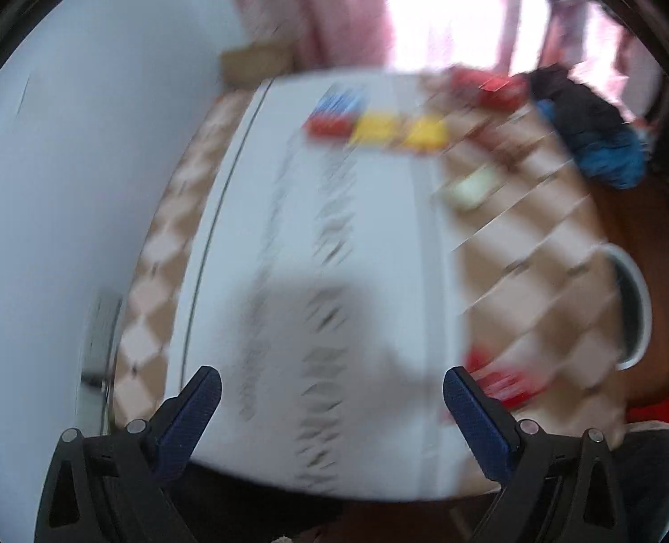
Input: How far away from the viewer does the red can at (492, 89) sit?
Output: The red can at (492, 89) sits about 24.5 centimetres away.
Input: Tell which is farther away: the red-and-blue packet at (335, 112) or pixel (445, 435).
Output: The more distant is the red-and-blue packet at (335, 112).
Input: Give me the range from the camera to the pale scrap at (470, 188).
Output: That's 23.6 centimetres.
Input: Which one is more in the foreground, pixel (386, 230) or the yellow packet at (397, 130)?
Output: Going with pixel (386, 230).
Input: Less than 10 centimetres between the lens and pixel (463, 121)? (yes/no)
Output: No.
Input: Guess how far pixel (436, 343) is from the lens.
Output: Roughly 18.6 centimetres from the viewpoint.
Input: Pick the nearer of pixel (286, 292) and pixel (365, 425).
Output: Pixel (365, 425) is closest.
